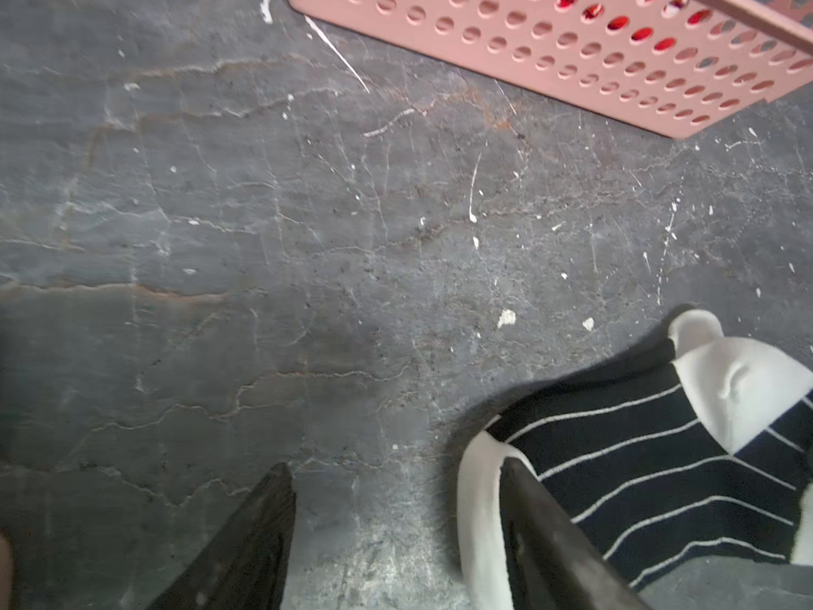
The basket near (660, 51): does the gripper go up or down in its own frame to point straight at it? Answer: up
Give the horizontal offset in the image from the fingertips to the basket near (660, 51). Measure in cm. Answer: right 13.4 cm
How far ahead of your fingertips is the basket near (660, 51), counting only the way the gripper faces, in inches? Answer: 5.9 in
